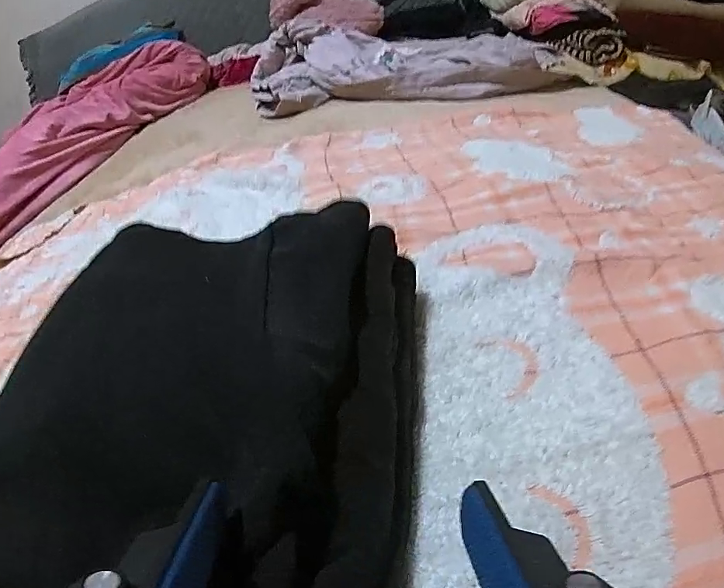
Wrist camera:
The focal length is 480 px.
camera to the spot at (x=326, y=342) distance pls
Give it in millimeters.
180 millimeters
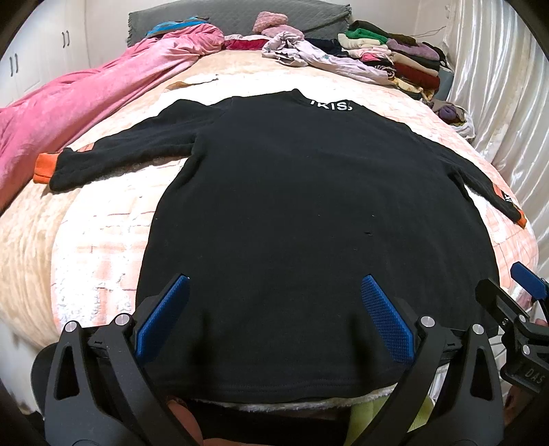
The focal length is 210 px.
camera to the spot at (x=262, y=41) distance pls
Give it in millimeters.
1201 millimeters
